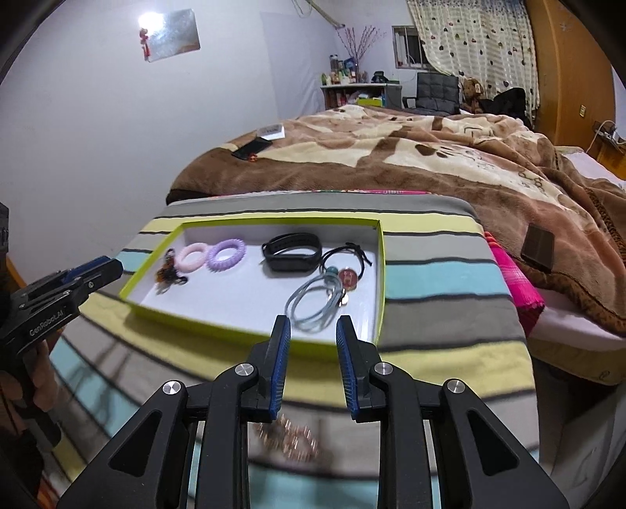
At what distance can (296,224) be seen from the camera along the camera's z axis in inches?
10.93

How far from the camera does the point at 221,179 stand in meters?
0.692

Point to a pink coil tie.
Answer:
(192, 255)

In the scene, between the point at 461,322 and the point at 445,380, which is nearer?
the point at 445,380

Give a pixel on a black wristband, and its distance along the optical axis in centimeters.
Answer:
(291, 255), 24.5 centimeters

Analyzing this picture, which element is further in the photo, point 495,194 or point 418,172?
point 418,172

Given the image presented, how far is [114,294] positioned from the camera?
0.265m

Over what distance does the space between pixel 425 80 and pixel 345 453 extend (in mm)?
2663

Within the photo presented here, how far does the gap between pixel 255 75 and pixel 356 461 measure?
7.025 feet

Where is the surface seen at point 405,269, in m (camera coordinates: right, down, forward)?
(0.097, 0.007, 0.235)

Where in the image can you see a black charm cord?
[346, 269]

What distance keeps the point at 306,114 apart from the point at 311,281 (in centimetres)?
235.0

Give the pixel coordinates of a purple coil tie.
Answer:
[227, 253]

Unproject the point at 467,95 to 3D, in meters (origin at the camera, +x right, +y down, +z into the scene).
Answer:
(1.416, -1.522, 1.435)

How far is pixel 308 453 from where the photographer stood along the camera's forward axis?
0.400ft

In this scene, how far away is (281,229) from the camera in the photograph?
28.4 cm

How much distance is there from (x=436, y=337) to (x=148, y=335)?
0.280 metres

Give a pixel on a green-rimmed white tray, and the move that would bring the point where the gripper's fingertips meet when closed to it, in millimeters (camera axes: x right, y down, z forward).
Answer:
(243,333), offset (-52, 16, 39)

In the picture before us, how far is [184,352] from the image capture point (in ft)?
0.624

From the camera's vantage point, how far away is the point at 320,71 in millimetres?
1926

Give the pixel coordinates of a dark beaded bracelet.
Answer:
(168, 269)

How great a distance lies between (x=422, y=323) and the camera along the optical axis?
183 mm

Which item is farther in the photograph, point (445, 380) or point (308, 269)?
point (308, 269)
